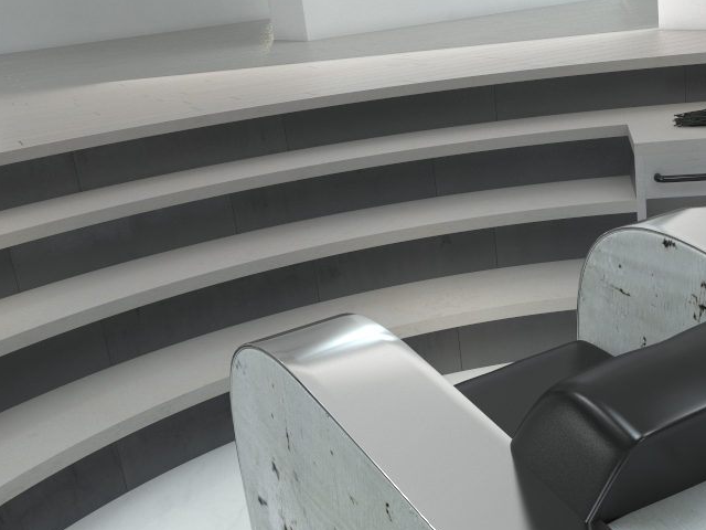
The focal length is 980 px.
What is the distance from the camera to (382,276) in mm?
2990

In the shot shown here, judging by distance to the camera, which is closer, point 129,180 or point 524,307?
point 524,307

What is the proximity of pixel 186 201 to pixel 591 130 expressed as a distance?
1342 mm

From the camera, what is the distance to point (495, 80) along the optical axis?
3553mm

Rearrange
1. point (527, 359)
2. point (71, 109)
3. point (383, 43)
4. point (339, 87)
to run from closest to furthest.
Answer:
point (527, 359) → point (339, 87) → point (71, 109) → point (383, 43)

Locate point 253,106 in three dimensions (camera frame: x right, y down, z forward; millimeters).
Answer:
(-344, -551, 3467)

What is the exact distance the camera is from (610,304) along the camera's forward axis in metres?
1.65

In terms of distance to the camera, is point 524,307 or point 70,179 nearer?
point 524,307

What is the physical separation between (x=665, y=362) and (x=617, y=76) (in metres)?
2.77

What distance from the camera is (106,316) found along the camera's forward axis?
2.64m

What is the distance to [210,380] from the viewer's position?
97.6 inches

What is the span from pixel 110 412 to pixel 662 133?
1.82 meters

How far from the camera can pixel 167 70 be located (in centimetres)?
565

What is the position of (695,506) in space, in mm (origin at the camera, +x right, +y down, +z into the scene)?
(351, 247, 971)

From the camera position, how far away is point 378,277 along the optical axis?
2989mm

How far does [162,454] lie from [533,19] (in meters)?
4.57

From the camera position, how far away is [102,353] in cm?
265

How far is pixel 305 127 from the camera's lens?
352cm

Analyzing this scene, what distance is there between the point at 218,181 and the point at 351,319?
75.3 inches

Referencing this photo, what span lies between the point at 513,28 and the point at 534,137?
8.42 feet

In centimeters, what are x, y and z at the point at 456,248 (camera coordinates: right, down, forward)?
(32, -5, 301)

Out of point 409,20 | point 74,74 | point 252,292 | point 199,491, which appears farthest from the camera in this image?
point 409,20
